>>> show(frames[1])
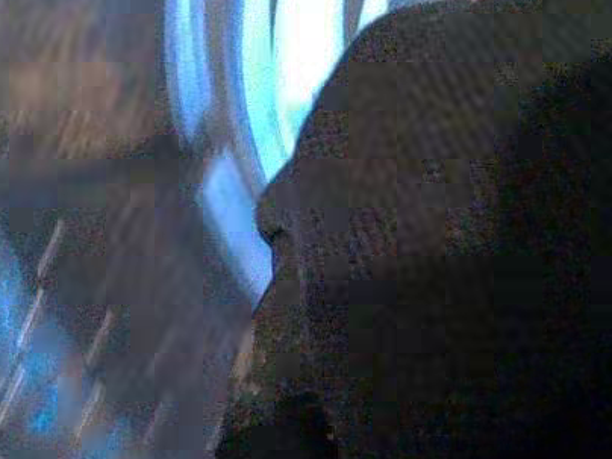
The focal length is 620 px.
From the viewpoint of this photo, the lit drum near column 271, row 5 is 45 centimetres away.
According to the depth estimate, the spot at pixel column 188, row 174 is 42 centimetres from the camera.
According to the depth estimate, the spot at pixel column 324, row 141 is 7 centimetres from the camera.
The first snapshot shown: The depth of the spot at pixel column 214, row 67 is 44 centimetres.
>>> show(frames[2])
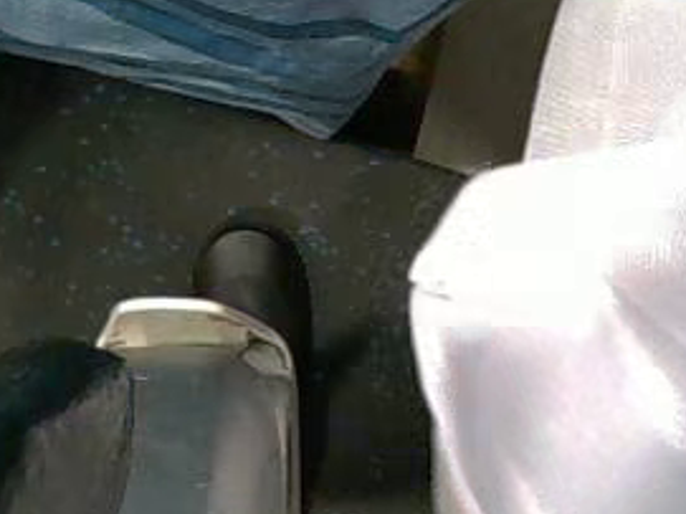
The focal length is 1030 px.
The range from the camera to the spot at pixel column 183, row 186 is 61 centimetres.
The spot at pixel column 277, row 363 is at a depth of 32 centimetres.
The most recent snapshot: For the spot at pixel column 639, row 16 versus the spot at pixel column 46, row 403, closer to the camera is the spot at pixel column 46, row 403.
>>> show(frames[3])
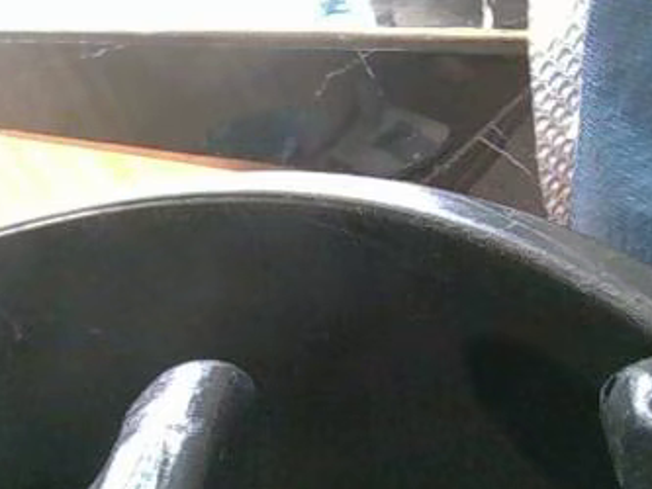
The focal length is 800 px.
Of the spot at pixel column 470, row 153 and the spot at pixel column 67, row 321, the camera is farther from the spot at pixel column 470, row 153.
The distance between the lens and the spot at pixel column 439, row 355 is 17 centimetres.
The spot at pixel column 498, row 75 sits 38 centimetres from the camera.
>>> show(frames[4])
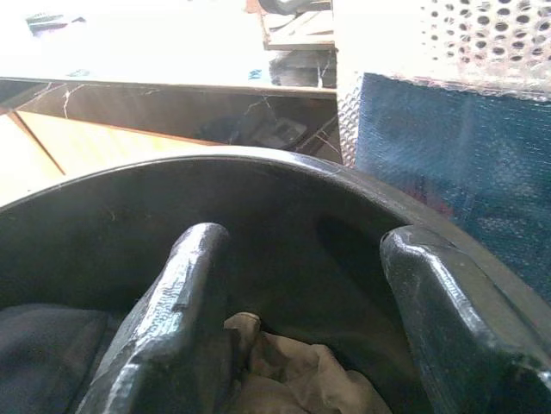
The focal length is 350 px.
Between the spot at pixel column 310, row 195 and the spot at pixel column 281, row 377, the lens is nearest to the spot at pixel column 310, row 195.
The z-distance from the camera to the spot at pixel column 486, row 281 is 7 centimetres.
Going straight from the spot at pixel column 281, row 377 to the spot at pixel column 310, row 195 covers 12 centimetres.
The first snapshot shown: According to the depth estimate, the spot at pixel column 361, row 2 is 46 centimetres from the camera.
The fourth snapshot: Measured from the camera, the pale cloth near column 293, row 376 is 21 centimetres away.
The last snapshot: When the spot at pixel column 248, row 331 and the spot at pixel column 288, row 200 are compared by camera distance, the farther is the spot at pixel column 248, row 331.
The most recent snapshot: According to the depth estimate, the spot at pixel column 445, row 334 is 7 centimetres from the camera.
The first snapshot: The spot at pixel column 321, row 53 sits 46 centimetres from the camera.
